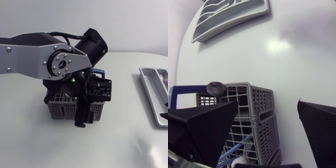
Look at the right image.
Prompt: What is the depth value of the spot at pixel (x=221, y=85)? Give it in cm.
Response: 16.5 cm

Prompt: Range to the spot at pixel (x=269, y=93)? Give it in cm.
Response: 24.0 cm

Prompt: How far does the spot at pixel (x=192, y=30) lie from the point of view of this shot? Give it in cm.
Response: 53.7 cm

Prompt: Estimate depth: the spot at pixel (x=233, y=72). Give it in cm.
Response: 32.6 cm

